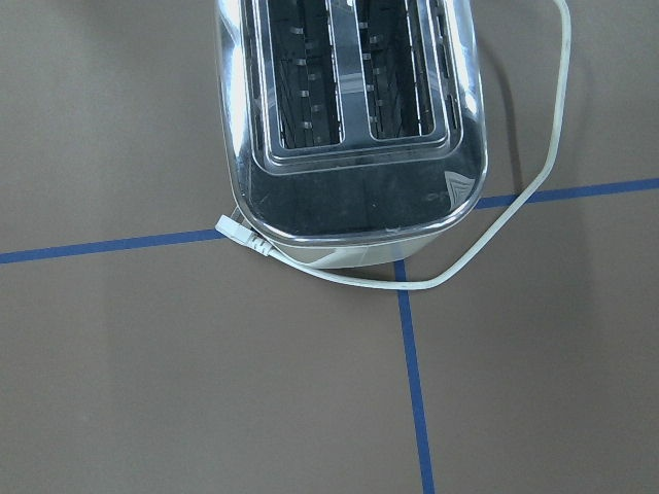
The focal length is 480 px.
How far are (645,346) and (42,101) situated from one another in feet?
2.05

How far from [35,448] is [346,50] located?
17.36 inches

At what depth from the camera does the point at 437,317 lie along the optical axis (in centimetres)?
44.2

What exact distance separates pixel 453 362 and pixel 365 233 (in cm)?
22.2

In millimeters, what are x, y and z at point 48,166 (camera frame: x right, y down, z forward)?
(-278, -82, 473)

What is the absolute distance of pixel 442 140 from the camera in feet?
0.90

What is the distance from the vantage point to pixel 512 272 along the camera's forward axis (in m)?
0.45

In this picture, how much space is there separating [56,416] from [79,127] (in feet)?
0.92

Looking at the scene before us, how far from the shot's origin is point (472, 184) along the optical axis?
0.27 m

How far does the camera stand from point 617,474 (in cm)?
41.9

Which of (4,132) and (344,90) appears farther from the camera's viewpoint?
(4,132)

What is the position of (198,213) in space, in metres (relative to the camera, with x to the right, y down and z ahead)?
(-0.127, -0.034, 0.462)

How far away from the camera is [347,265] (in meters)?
0.41

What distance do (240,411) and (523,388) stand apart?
10.15 inches

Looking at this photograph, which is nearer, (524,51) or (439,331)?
(439,331)

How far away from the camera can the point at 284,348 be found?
0.44 metres

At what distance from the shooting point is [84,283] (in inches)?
17.99

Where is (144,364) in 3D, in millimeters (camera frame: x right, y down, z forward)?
(-172, 108, 445)

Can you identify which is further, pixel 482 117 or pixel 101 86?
pixel 101 86

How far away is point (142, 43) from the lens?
486mm

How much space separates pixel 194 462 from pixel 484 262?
323 mm

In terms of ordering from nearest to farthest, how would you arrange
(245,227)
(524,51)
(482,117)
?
1. (482,117)
2. (245,227)
3. (524,51)

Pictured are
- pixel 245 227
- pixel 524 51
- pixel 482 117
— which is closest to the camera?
pixel 482 117
